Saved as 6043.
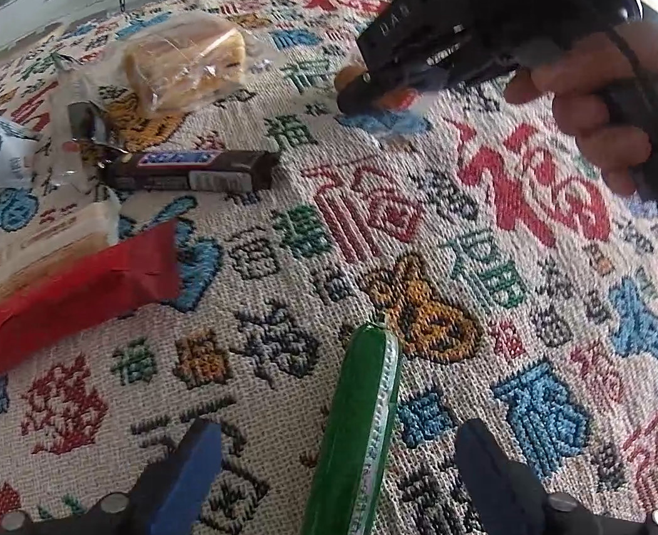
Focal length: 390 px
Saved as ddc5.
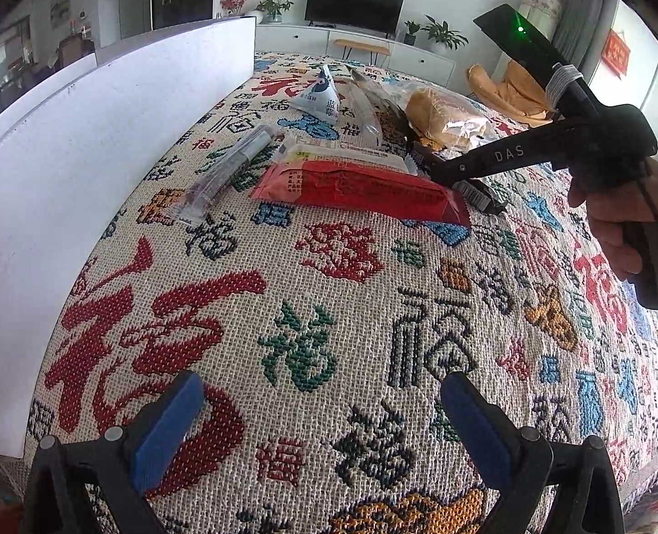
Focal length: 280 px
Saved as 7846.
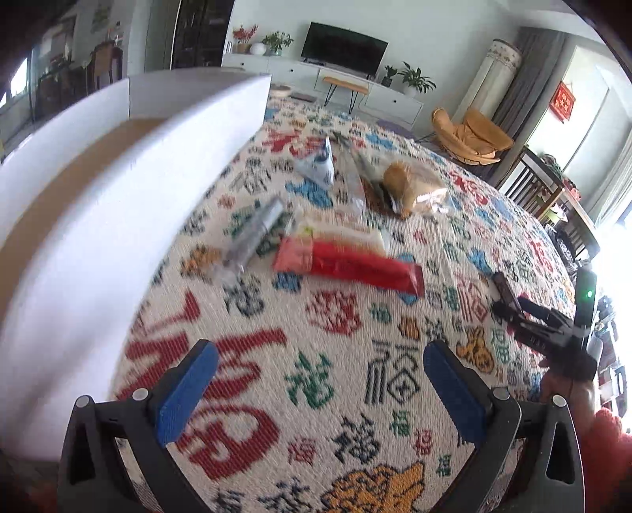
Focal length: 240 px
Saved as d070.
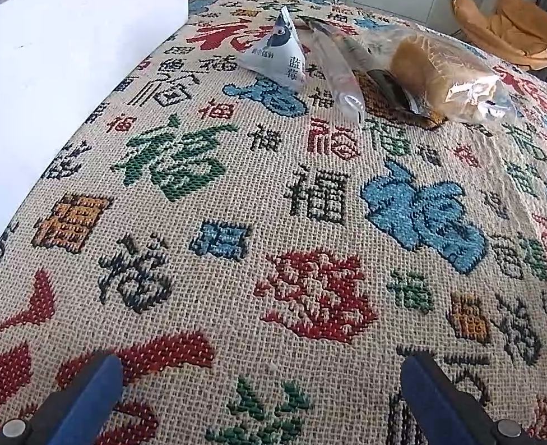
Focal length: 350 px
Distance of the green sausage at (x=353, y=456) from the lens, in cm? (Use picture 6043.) Depth: 10.9 centimetres.
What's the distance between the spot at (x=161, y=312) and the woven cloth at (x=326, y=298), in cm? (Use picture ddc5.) Estimated: 8.3 centimetres.
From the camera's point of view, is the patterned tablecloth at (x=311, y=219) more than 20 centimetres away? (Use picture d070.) no
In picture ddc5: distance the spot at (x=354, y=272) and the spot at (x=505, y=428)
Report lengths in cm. Best guess: 10.6 centimetres.
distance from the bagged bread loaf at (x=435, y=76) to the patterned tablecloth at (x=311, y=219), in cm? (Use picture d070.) It's about 15.8 centimetres.
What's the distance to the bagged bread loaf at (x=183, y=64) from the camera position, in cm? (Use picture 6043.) Looks like 19.9 centimetres.
